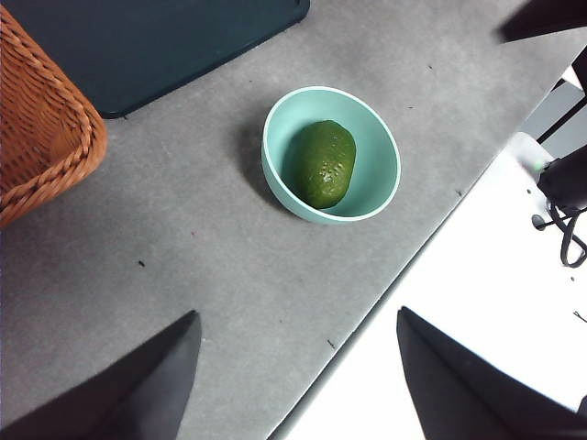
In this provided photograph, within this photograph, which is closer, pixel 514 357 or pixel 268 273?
pixel 268 273

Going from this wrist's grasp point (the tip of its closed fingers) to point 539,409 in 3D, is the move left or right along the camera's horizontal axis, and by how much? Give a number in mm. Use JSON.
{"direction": "right", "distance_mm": 40}

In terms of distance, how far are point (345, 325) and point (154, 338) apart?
0.263 meters

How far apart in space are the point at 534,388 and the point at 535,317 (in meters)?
0.068

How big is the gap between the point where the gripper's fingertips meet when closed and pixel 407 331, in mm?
31

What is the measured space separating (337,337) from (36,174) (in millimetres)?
255

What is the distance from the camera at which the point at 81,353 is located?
0.905 feet

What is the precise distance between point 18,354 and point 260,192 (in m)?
0.205

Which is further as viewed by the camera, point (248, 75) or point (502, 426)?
point (248, 75)

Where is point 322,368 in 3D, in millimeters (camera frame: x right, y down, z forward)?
(17, 117, 329)

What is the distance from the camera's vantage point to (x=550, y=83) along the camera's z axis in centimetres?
56.9

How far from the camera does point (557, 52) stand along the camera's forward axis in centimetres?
60.2

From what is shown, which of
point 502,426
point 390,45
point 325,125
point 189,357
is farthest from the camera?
point 390,45

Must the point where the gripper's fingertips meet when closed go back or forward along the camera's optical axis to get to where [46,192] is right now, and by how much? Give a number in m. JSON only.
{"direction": "forward", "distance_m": 0.123}

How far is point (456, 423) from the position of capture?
85 millimetres

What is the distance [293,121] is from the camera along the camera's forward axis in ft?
1.219

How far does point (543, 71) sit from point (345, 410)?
1.722 ft

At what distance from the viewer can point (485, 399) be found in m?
0.075

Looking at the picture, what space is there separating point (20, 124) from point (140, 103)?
89mm

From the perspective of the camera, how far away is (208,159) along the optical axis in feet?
1.167

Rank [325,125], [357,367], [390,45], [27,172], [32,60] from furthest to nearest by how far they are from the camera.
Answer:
[390,45] → [325,125] → [357,367] → [27,172] → [32,60]

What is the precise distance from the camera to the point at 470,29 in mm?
549

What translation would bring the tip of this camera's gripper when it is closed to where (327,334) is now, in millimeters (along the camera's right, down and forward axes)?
(21, 63, 216)

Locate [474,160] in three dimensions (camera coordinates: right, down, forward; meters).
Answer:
(0.194, -0.067, 0.466)

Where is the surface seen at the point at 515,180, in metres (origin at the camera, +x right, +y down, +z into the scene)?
(0.246, -0.046, 0.481)

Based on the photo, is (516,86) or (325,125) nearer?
(325,125)

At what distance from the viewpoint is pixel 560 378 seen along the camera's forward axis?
1.328 feet
